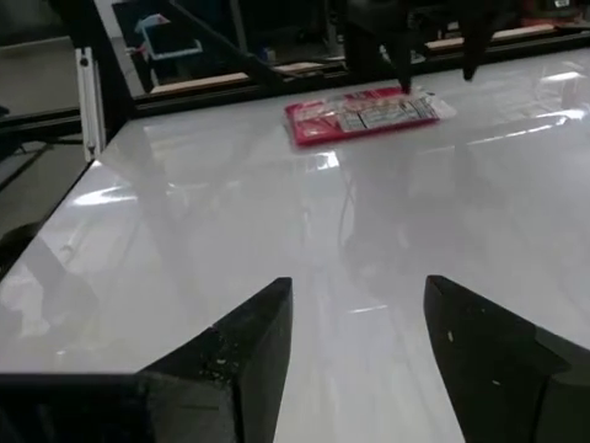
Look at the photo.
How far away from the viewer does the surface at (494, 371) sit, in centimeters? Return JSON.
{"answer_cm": 6.9}
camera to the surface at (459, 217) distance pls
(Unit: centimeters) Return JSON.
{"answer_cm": 28.4}
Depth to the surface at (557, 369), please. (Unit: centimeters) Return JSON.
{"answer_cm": 5.6}
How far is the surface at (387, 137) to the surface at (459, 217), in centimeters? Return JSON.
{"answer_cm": 14.9}
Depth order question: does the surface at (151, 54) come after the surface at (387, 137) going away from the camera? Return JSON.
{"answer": true}
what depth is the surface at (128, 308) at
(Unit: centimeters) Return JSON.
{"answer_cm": 26.2}
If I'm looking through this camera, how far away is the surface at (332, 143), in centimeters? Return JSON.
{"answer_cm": 41.4}
